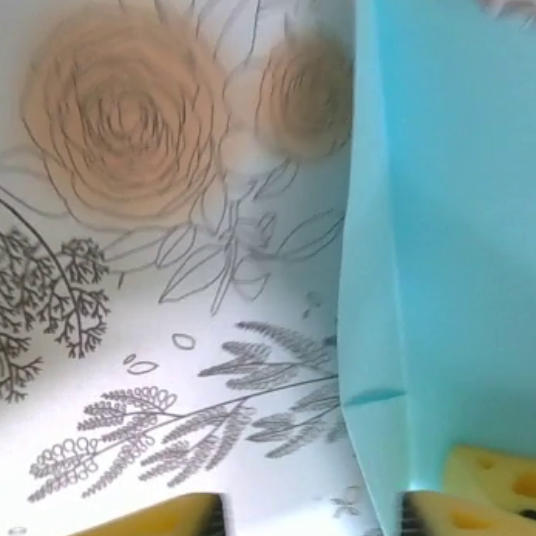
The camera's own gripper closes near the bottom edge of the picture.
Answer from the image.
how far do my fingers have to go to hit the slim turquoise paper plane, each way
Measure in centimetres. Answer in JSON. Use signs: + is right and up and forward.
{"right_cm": 4.4, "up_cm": 4.4, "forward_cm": 5.4}
